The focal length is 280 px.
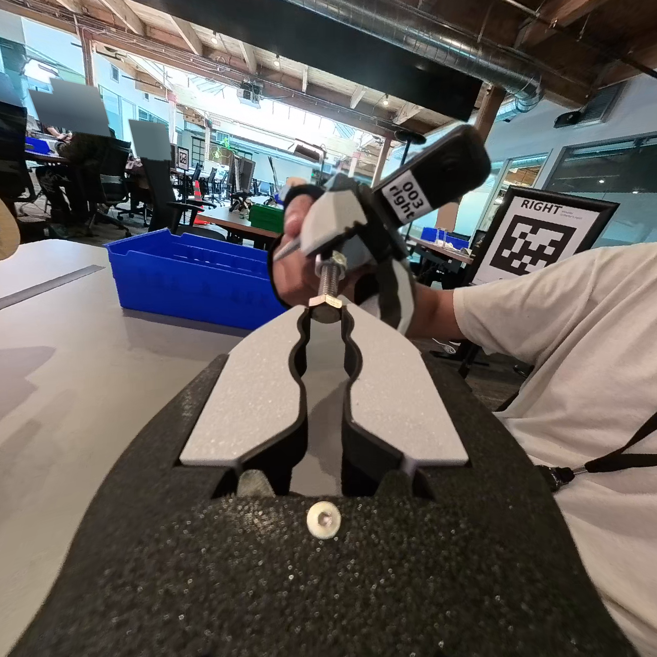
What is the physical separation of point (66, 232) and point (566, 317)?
3.793 m

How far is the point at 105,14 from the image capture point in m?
4.795

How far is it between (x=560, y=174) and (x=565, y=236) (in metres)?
4.437

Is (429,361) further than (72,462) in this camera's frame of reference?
No

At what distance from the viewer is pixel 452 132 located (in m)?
0.194

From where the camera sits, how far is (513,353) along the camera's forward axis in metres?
0.435

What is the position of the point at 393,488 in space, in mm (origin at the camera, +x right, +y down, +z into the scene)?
(13, 33, 57)

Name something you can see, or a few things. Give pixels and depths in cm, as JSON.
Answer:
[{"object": "bench", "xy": [53, 373], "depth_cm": 29.9}, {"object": "bolt", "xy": [326, 286], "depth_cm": 13.7}, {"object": "blue bin", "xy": [192, 277], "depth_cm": 43.1}]

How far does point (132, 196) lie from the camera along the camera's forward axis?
3.944m

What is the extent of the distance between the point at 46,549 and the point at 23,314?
0.351m

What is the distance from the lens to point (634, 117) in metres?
2.967

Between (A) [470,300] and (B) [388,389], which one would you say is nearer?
(B) [388,389]

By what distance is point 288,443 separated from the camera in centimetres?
6.9

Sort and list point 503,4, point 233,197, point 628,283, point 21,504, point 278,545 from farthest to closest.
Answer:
point 503,4, point 233,197, point 628,283, point 21,504, point 278,545

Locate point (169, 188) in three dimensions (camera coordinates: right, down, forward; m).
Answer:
(-1.203, -1.060, 2.090)

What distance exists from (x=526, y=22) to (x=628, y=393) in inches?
182.25

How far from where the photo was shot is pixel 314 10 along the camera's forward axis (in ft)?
9.053

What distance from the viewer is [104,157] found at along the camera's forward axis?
2.856 m
